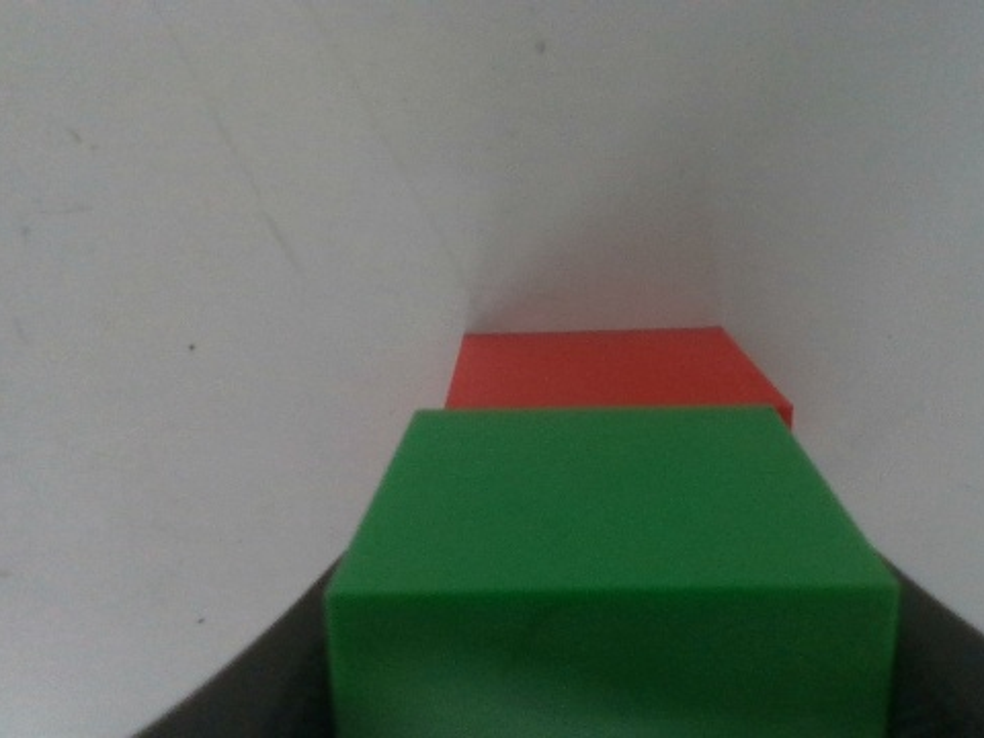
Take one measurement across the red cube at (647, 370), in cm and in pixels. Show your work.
Real size ~ 5.5 cm
Edges: (458, 361), (765, 376)
Size in pixels = sqrt((765 - 458)**2 + (376 - 361)**2) = 307 px
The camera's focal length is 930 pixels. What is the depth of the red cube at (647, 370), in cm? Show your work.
Distance from the camera = focal length * real size / size in pixels = 930 * 5.5 / 307 = 16.7 cm
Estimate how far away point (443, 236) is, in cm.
17.2
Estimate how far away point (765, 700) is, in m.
0.085
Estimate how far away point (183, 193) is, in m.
0.167
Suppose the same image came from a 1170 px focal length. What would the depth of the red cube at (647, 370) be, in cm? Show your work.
Distance from the camera = focal length * real size / size in pixels = 1170 * 5.5 / 307 = 21.0 cm
